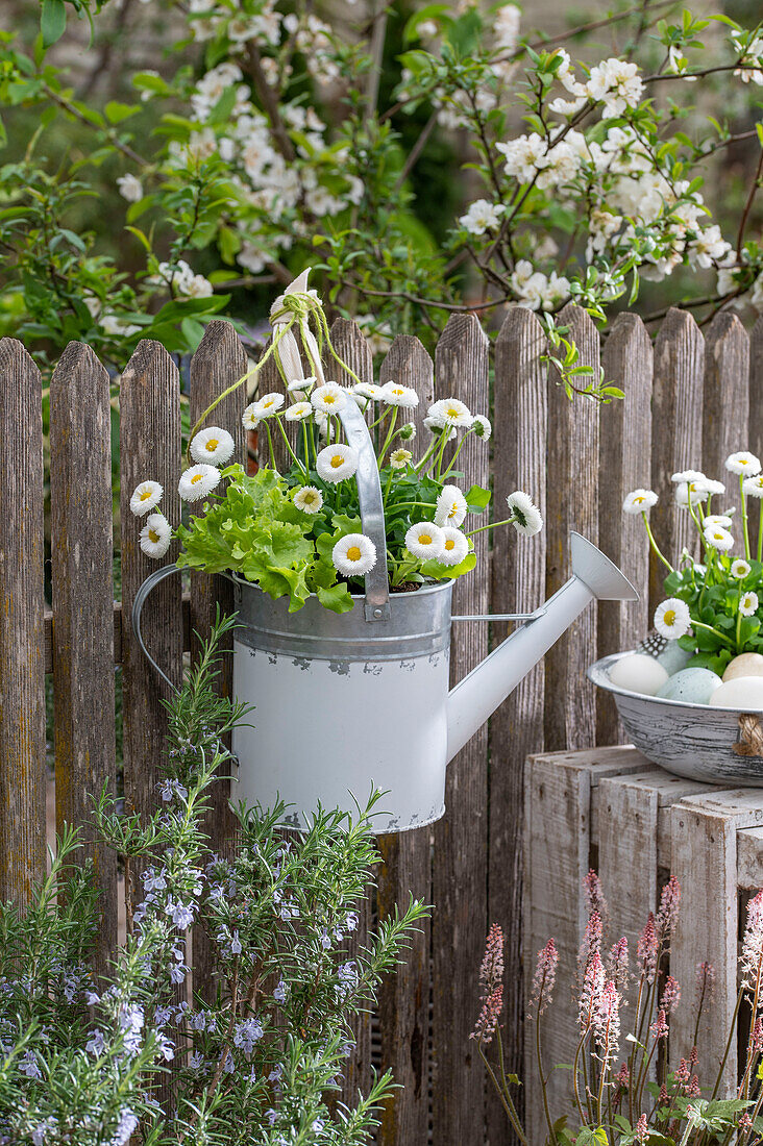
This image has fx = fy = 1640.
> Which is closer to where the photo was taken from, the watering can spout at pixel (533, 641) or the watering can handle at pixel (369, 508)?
the watering can handle
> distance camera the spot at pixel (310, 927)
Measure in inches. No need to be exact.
approx. 55 inches
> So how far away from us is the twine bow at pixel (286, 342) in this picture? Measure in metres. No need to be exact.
approx. 1.63 metres
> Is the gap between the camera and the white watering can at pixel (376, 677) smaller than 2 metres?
yes
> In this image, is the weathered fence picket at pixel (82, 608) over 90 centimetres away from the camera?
yes
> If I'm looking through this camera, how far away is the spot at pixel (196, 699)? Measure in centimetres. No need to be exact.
approx. 148 centimetres
